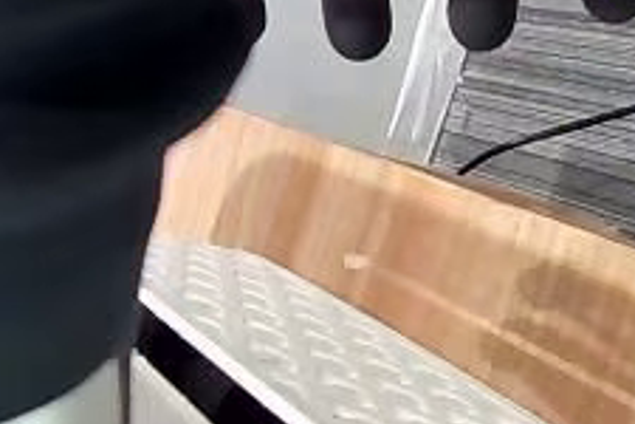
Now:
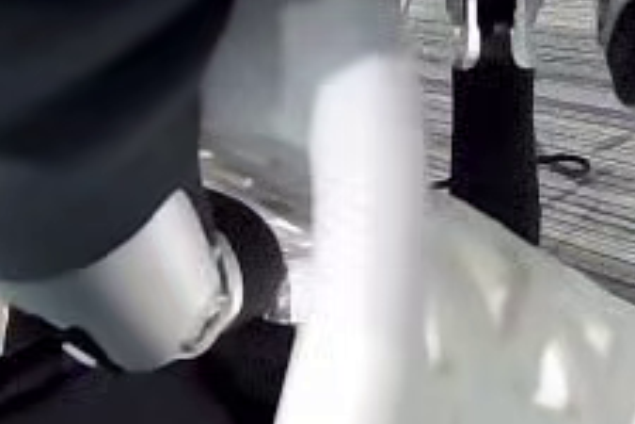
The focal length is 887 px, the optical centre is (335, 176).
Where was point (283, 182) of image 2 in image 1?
moved
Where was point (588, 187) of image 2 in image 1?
out of view
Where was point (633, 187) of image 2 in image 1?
out of view
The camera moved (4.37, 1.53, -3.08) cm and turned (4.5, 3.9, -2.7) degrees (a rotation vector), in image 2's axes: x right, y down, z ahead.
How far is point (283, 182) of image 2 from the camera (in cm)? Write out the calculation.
In image 1: it moved, so can't triangulate
Estimated depth: about 8.2 cm
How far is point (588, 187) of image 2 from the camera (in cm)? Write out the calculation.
In image 1: out of view, so can't triangulate
Estimated depth: about 72.1 cm
